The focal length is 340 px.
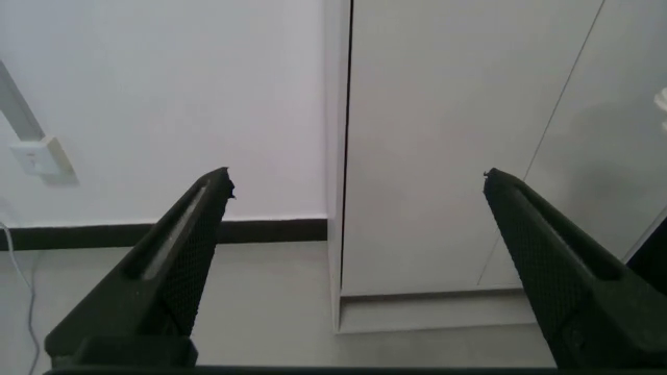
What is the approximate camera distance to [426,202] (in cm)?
41.4

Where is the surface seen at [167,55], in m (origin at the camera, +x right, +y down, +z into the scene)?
(-0.250, -0.204, 0.515)

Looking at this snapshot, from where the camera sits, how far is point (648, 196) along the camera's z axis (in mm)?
429

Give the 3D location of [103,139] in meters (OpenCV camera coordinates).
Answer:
(-0.392, -0.087, 0.580)

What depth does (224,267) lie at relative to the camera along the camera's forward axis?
0.68m

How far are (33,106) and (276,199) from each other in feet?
1.38

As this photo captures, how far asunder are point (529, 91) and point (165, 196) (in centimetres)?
61.6

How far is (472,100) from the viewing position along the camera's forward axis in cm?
33.8

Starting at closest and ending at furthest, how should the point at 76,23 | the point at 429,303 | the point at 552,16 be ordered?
the point at 552,16, the point at 76,23, the point at 429,303

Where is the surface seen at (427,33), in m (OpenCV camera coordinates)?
(0.084, -0.136, 0.296)

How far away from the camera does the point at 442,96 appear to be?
1.090 ft

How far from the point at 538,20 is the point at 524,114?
91 millimetres

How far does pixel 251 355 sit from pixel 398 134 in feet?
1.45

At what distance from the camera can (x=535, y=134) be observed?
36.7 centimetres

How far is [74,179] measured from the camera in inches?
24.35

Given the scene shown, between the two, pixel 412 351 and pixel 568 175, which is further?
pixel 412 351

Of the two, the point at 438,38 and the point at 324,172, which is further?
the point at 324,172

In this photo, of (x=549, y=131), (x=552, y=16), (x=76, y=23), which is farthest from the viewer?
(x=76, y=23)

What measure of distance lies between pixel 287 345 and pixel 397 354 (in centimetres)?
18.8

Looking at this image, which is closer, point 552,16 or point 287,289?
point 552,16

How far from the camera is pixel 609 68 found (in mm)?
329

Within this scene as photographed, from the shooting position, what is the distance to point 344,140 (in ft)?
1.15

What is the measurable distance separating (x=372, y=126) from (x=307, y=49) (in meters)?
0.24
